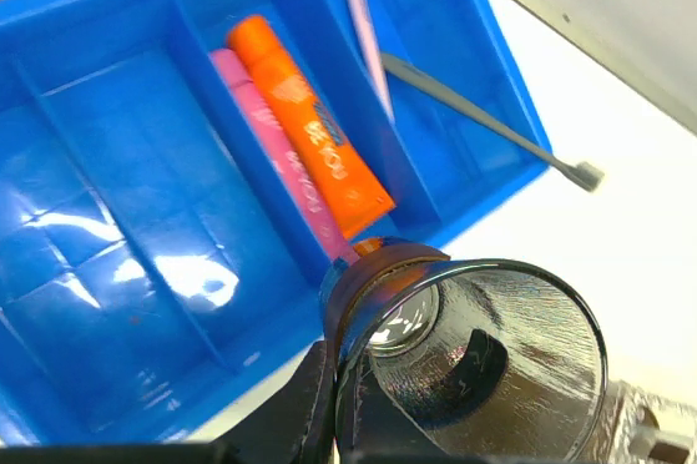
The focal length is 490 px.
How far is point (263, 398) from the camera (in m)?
0.337
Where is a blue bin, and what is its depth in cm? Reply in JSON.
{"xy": [101, 246], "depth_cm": 28.7}
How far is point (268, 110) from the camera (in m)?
0.304
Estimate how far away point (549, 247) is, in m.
0.448
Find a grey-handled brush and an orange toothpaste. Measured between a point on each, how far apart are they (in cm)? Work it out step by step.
Grey-handled brush: at (488, 121), depth ≈ 33.6 cm
Orange toothpaste: at (316, 127), depth ≈ 31.7 cm
Gap in the image plane ≈ 11.7 cm
Depth gap = 33.6 - 31.7 = 1.9 cm
Straight-line distance = sqrt(gap in the image plane^2 + depth gap^2) = sqrt(11.7^2 + 1.9^2) = 11.9 cm
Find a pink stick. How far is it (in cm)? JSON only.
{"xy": [269, 146], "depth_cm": 29.9}
